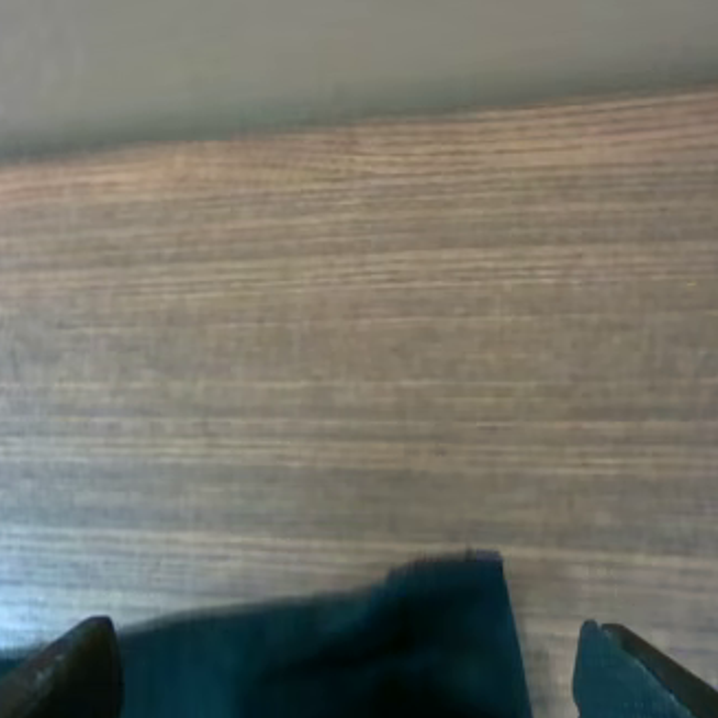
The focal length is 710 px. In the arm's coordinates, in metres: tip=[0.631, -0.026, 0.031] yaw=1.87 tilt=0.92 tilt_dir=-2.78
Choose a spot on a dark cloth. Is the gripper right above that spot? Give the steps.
Dark cloth: pixel (354, 690)
Where the gripper would land: (379, 684)
Gap right in the picture ≈ -0.005 m
Gap up in the picture ≈ -0.002 m
Picture right, in the arm's axes = (cos(yaw), sin(yaw)) = (cos(1.87), sin(1.87)) = (-0.295, 0.956)
Picture up, in the arm's axes = (-sin(yaw), cos(yaw)) = (-0.956, -0.295)
Move = gap right × picture right + gap up × picture up = -0.005 × (-0.295, 0.956) + (-0.002) × (-0.956, -0.295) = (0.003, -0.004) m
Target = tip + move = (0.631, -0.026) + (0.003, -0.004) = (0.634, -0.030) m
Length of the move = √(0.003² + (-0.004)²) = 0.005 m
Lined up (within 0.02 m)? 0.005 < 0.02, so yes
